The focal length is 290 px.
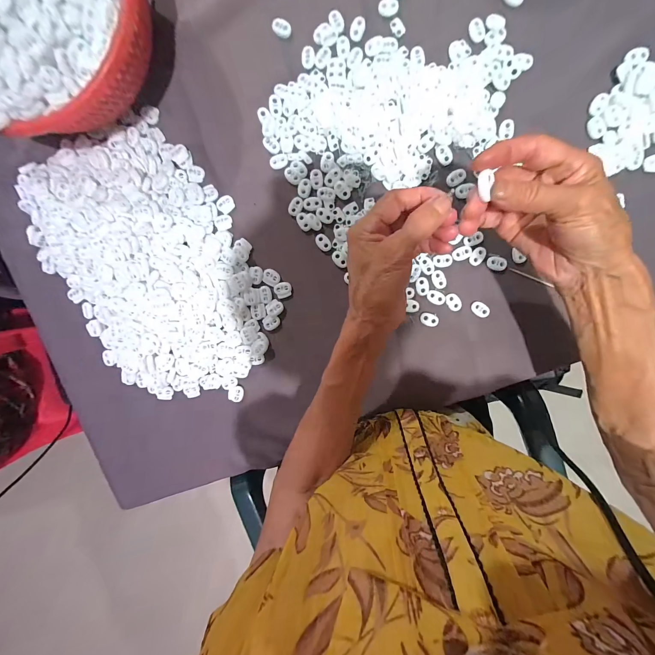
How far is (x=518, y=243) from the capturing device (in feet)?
0.808

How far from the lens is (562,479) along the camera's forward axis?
0.247 m

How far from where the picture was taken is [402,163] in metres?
0.332

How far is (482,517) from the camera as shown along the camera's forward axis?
0.225 metres

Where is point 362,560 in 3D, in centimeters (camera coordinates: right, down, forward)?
(2.5, 16.3, 20.0)

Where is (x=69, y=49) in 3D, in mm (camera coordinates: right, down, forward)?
(-230, -247, 255)

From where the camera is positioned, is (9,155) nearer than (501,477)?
No

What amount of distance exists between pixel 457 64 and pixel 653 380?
36.4 centimetres

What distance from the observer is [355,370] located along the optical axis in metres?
0.256

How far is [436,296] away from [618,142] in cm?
24.8

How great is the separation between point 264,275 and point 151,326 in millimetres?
155

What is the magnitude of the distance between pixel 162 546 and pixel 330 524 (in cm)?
142.3

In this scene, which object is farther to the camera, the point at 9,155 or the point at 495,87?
the point at 9,155

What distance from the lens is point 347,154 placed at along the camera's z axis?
33.6cm

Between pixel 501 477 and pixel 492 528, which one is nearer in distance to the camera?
pixel 492 528

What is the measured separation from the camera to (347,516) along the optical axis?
23.7cm

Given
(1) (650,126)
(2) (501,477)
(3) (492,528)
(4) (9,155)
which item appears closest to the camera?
(3) (492,528)

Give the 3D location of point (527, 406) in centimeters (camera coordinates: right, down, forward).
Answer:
(26.8, 10.6, 38.4)

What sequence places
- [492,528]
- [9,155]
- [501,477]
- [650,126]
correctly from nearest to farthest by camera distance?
[492,528] → [501,477] → [650,126] → [9,155]

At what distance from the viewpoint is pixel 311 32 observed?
1.054 feet

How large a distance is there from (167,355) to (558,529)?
43.0 centimetres

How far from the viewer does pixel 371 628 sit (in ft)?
0.471

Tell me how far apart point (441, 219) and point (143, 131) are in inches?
14.50
